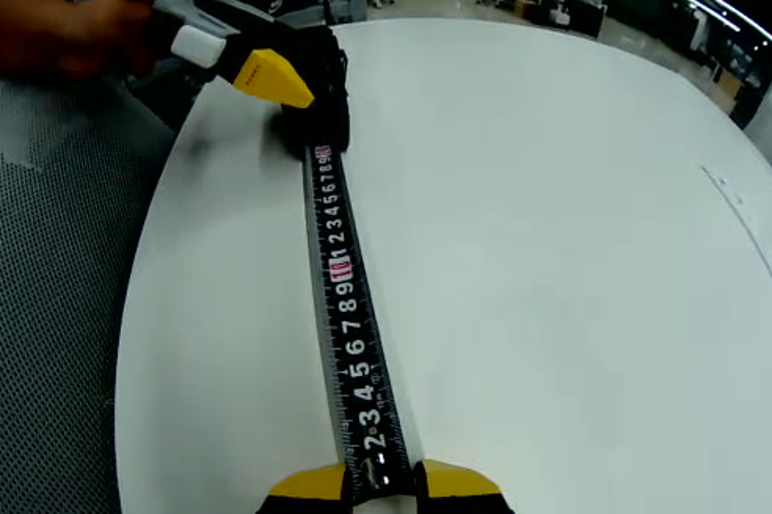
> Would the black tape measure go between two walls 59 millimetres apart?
yes
